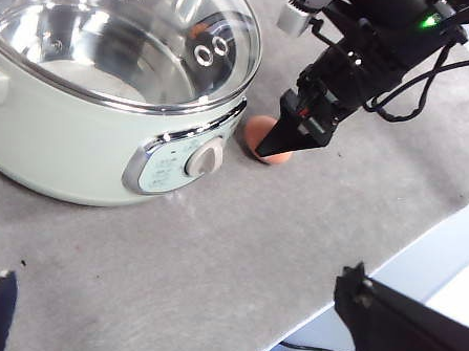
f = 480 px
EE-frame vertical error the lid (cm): 6.0 up
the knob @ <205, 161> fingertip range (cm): 23.3
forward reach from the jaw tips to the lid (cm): 37.6
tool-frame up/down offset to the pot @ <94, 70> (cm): 1.5 up
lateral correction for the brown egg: right
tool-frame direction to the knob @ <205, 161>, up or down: down
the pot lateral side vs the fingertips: left
